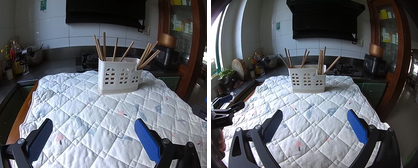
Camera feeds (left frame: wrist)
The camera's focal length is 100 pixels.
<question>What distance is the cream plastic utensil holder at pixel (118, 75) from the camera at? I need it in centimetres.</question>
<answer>40.9cm</answer>
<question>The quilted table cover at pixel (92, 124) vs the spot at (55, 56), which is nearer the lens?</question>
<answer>the quilted table cover at pixel (92, 124)</answer>
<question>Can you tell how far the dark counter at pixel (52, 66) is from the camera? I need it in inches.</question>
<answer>31.9in</answer>
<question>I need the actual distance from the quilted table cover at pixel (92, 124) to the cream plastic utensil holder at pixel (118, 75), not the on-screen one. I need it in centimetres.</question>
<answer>21.6cm</answer>
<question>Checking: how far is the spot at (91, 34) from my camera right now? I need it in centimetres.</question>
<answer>103.3cm</answer>
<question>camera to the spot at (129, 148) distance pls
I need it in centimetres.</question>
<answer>22.1cm</answer>
